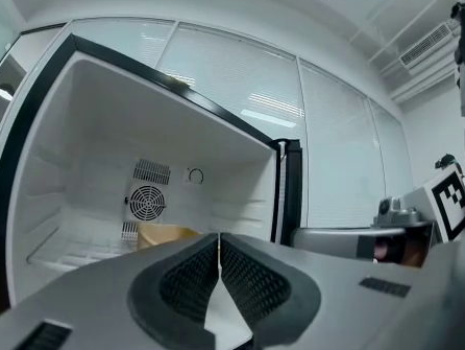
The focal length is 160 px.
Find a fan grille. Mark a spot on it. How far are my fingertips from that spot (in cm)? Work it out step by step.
Where the fingertips would meet: at (225, 231), depth ≈ 11.0 cm
Fan grille: at (145, 203), depth ≈ 33.5 cm
Ahead = object depth - fingertip depth = 33.5 - 11.0 = 22.5 cm
Right of the fingertips ≈ -16.7 cm
Down from the fingertips ≈ 4.8 cm
Straight-line distance = √(ahead² + right² + down²) = √(22.5² + (-16.7)² + 4.8²) = 28.4 cm
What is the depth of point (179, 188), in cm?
40.7
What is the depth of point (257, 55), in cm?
111.6
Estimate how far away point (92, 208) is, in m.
0.272
